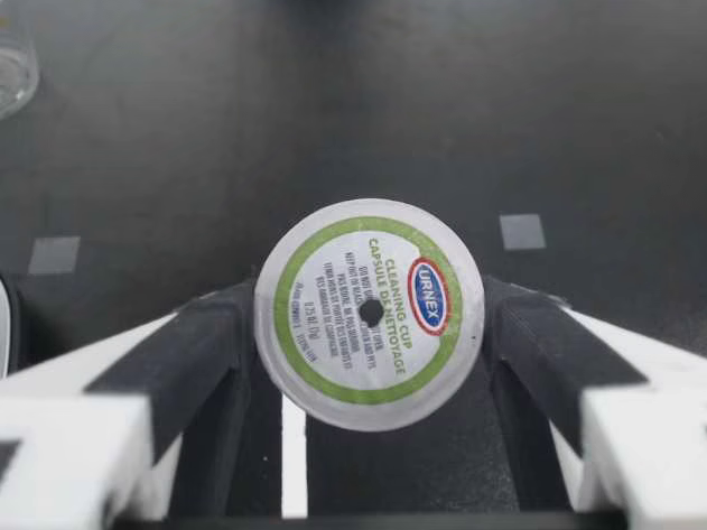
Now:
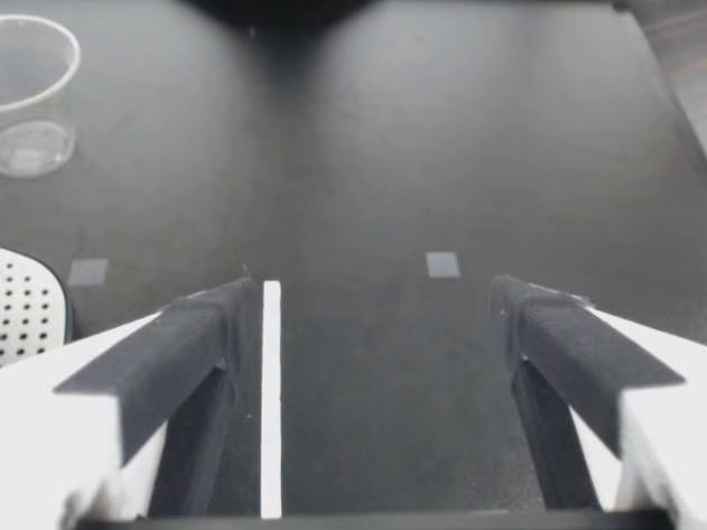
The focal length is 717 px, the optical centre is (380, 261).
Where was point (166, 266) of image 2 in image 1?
[154, 244]
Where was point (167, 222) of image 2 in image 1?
[156, 183]
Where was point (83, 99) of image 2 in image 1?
[51, 17]
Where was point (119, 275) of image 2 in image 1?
[93, 258]
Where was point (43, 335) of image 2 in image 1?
out of view
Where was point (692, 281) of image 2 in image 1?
out of view
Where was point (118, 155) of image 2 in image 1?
[94, 91]
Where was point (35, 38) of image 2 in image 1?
out of view
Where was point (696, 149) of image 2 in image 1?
out of view
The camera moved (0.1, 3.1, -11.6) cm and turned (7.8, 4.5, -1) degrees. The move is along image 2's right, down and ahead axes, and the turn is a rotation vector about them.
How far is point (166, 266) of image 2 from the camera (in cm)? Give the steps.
In image 1: (154, 244)
Lens distortion: small
Corrected for the turn = (154, 244) rotated by (-7.8, -4.5, 1) degrees = (88, 338)
Disparity in x = 88 − 166 = -78 px
Pixels from centre = 88 − 380 = -292 px
Depth = (focal length × move right − pixels from centre × move ahead) ÷ disparity = (717 × 0.1 − (-292) × (-11.6)) ÷ (-78) = (71.7 − 3387.2) ÷ (-78) = -3315.5 ÷ (-78) = 42.5 cm
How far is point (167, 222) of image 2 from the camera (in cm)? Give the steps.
In image 1: (156, 183)
Lens distortion: small
Corrected for the turn = (156, 183) rotated by (-7.8, -4.5, 1) degrees = (95, 276)
Disparity in x = 95 − 167 = -72 px
Pixels from centre = 95 − 380 = -285 px
Depth = (focal length × move right − pixels from centre × move ahead) ÷ disparity = (717 × 0.1 − (-285) × (-11.6)) ÷ (-72) = (71.7 − 3306) ÷ (-72) = -3234.3 ÷ (-72) = 44.9 cm
